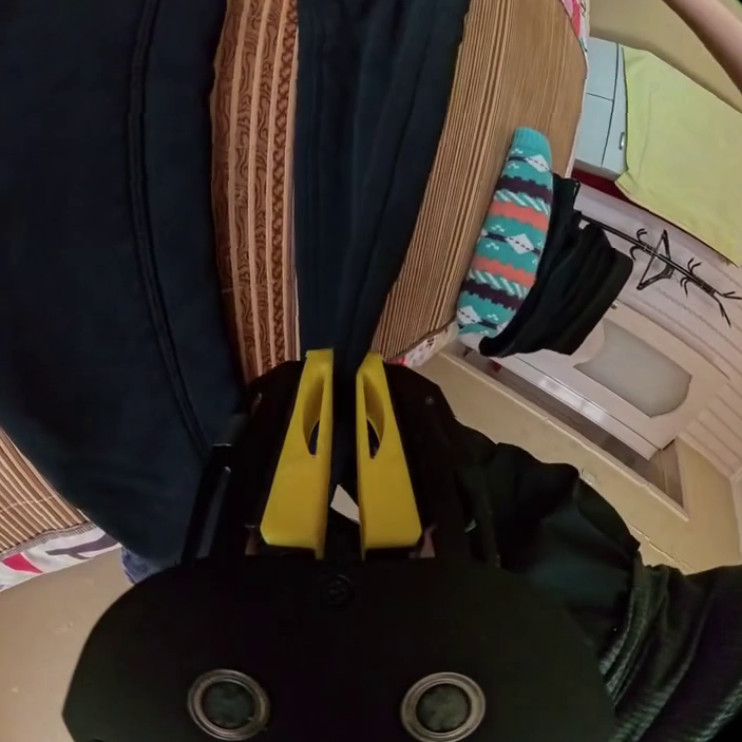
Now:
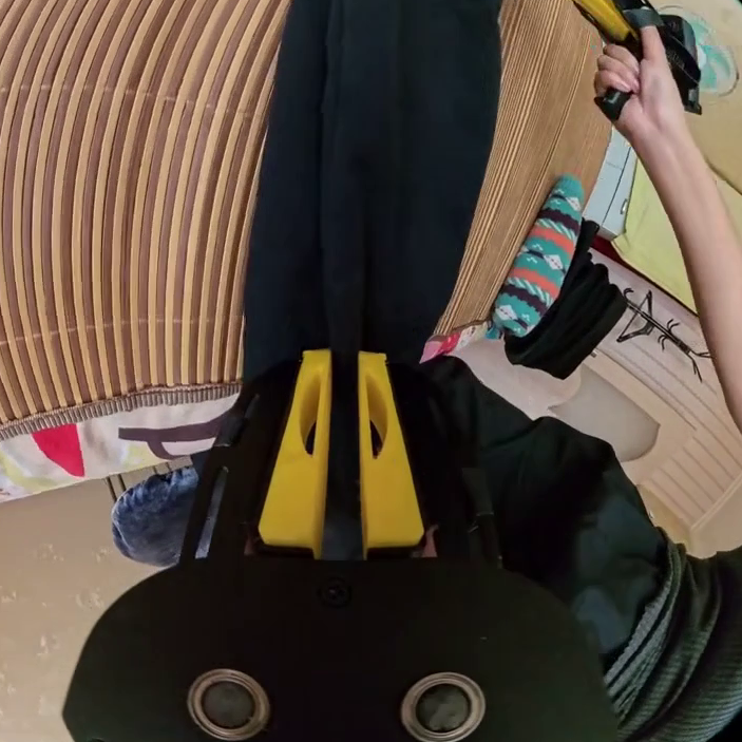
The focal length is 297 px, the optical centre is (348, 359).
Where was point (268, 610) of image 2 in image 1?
on the gripper
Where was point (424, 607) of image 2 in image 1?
on the gripper
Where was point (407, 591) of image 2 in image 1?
on the gripper
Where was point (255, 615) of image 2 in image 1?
on the gripper
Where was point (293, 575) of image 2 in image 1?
on the gripper
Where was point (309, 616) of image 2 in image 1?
on the gripper
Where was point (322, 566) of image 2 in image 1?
on the gripper
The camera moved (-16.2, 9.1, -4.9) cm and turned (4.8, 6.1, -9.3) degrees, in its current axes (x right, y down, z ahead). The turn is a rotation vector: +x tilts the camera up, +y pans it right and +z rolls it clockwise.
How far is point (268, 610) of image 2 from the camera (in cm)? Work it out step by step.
Match in image 1: it moves with the camera, so can't triangulate
Estimated depth ~ 4.2 cm
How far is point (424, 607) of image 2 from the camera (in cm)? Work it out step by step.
Match in image 1: it moves with the camera, so can't triangulate
Estimated depth ~ 4.3 cm
